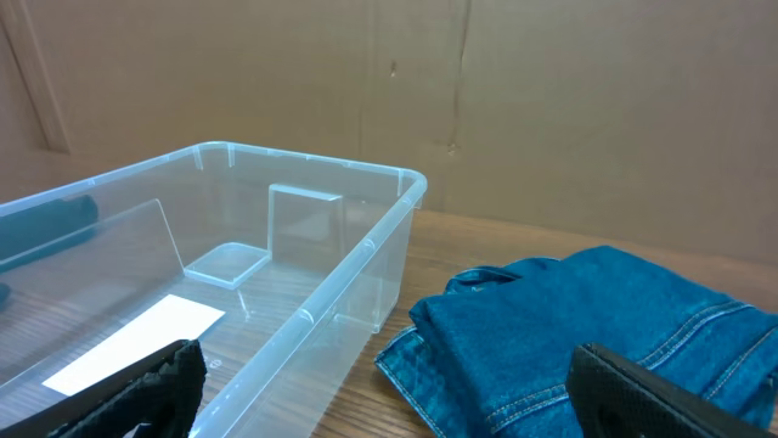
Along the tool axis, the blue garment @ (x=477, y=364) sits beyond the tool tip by 11.8 centimeters.
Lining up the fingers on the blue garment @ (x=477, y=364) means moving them 5.8 centimeters right and 11.8 centimeters down.
